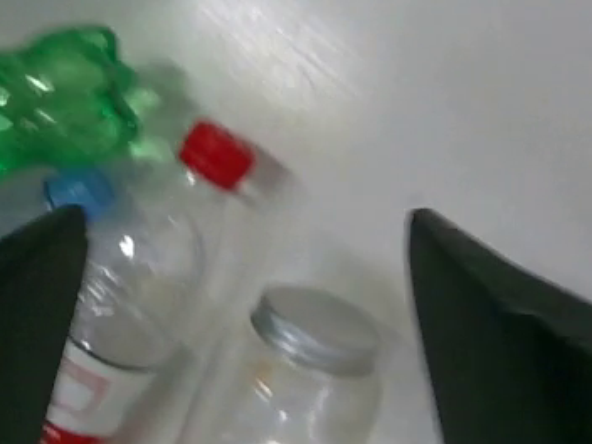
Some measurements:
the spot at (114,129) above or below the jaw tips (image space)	above
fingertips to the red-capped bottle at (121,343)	7 in
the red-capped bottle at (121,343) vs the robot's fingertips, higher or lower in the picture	lower
